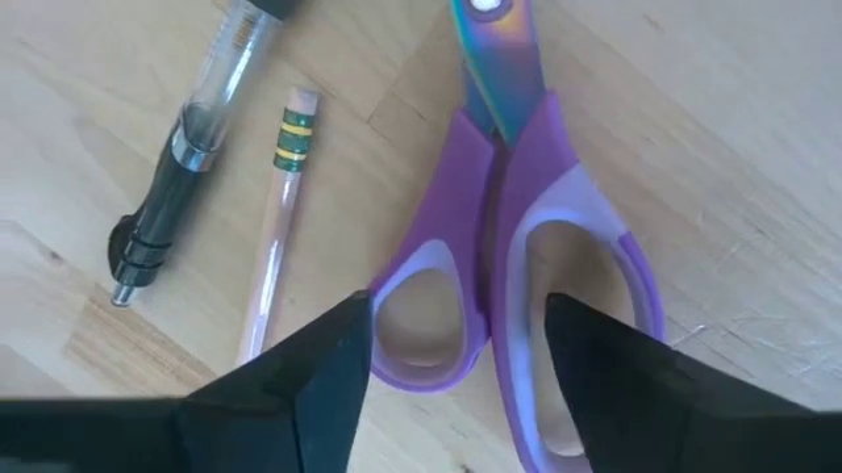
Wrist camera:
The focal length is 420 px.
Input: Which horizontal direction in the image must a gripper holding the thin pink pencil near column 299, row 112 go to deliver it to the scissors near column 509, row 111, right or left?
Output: Right.
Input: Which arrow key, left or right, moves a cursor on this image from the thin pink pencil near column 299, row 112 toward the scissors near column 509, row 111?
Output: Right.
